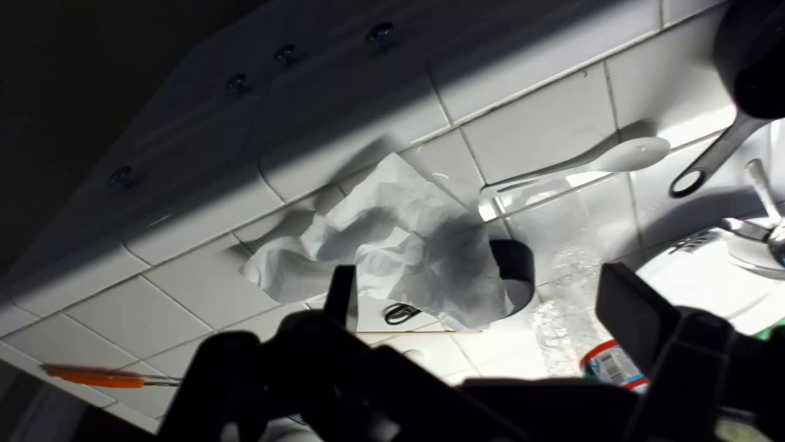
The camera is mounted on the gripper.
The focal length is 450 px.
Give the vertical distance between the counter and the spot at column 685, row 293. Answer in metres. 0.027 m
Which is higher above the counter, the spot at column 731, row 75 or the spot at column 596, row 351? the spot at column 596, row 351
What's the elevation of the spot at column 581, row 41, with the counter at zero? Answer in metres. 0.000 m
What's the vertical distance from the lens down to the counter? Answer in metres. 0.311 m
